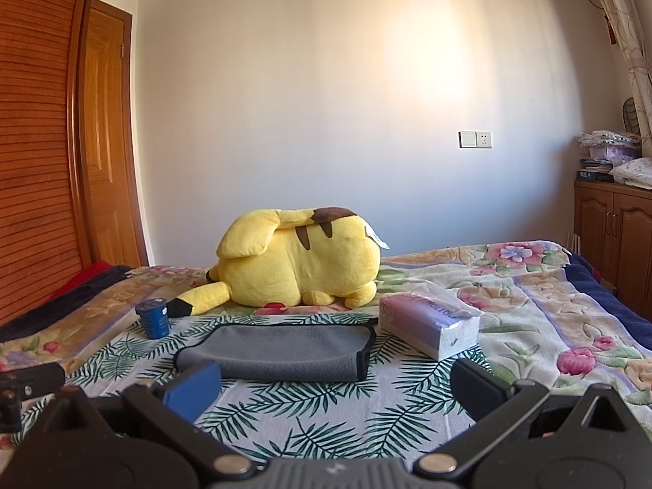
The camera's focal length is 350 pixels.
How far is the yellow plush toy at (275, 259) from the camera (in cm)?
81.7
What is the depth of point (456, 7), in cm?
134.6
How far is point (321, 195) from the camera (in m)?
1.76
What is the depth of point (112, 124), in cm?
155.3
